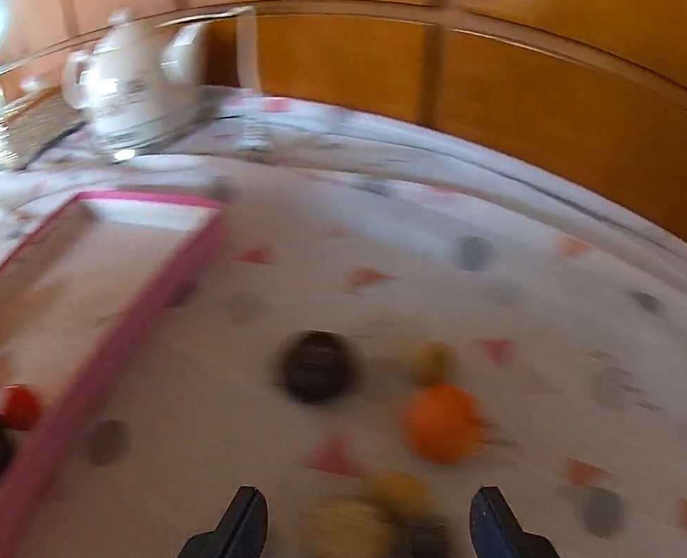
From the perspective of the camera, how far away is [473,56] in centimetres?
36.8

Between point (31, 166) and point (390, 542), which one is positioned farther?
point (31, 166)

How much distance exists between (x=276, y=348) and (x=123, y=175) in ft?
0.991

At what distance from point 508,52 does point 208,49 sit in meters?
0.399

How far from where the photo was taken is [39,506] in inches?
6.81

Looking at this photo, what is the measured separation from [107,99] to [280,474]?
1.555 feet

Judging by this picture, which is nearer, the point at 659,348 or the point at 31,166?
the point at 659,348

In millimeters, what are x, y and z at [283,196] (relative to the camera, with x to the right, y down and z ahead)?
(-50, -70, 358)

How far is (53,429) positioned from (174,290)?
0.124 meters

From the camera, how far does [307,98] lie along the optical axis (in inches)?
19.77

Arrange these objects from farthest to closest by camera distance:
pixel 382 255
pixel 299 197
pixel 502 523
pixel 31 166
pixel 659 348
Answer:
pixel 31 166 → pixel 299 197 → pixel 382 255 → pixel 659 348 → pixel 502 523

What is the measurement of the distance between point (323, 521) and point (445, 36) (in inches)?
16.46

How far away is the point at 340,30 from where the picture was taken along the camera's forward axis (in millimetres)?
424

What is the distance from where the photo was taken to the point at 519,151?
0.395 m

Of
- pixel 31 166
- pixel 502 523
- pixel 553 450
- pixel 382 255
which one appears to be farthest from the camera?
pixel 31 166

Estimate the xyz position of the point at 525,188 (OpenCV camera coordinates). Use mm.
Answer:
(163, -90, 367)

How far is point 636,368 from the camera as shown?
0.799 ft

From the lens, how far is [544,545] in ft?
0.238

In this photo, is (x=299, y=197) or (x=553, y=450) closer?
(x=553, y=450)

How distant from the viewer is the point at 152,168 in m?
0.422

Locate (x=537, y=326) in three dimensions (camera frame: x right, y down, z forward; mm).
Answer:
(132, 28, 273)

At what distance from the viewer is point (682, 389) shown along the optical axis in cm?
21.4

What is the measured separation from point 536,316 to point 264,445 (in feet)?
0.655
